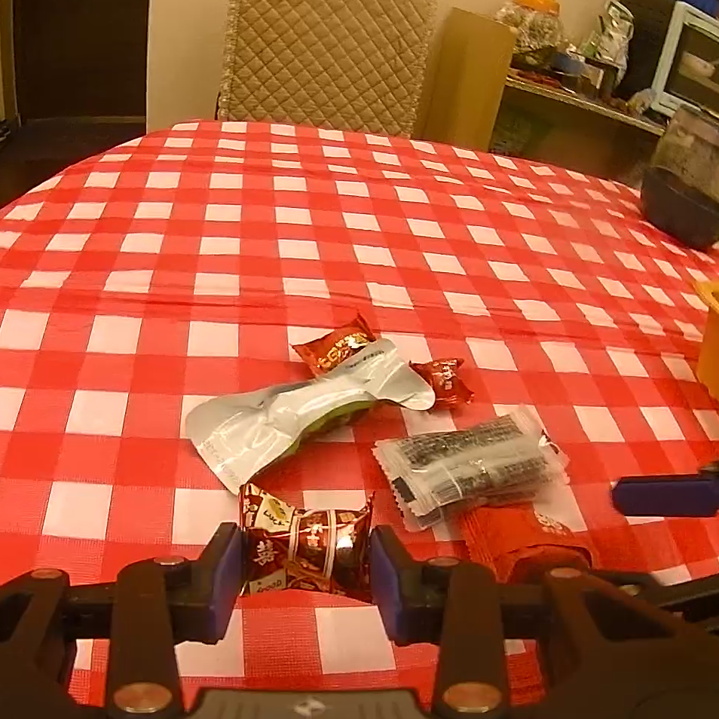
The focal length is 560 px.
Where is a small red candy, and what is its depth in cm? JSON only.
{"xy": [445, 381], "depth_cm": 28.0}
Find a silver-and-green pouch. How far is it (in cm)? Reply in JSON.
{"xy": [301, 414], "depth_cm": 24.2}
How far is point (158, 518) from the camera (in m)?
0.222
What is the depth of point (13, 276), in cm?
31.9
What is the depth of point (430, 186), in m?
0.499
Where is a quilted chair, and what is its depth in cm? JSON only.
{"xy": [323, 52], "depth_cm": 99.8}
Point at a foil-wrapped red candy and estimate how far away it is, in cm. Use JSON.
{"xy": [306, 551], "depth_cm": 14.5}
